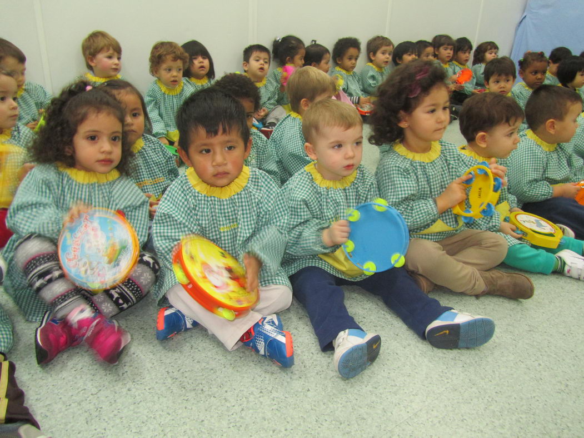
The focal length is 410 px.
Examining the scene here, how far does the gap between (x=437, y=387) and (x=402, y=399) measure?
116mm

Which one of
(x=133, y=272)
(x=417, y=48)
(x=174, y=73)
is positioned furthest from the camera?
(x=417, y=48)

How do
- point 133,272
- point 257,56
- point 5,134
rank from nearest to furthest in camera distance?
point 133,272
point 5,134
point 257,56

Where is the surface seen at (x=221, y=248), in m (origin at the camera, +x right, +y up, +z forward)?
(-0.24, -0.10, 1.37)

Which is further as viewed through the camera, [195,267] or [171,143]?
[171,143]

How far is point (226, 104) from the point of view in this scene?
126 centimetres

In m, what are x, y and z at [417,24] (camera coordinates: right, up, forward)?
(1.57, 2.43, 5.14)

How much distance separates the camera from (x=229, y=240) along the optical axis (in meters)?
1.38

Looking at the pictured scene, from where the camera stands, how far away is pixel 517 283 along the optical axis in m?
1.50

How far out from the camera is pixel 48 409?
1.03m

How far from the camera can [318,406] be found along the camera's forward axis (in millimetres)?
1060

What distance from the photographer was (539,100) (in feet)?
6.75

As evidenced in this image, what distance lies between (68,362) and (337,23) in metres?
4.32

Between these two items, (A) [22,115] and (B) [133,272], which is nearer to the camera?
(B) [133,272]

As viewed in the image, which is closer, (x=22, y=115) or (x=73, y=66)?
(x=22, y=115)

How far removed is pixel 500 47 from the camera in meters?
6.11

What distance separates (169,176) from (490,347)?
1.44 m

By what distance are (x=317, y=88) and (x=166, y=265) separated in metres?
1.25

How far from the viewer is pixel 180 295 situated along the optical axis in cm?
127

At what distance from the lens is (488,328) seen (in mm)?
1226

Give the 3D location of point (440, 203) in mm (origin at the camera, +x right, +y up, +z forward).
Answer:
(533, 57, 1476)

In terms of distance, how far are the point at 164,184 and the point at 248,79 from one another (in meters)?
0.66

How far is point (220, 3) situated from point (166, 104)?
1.15m
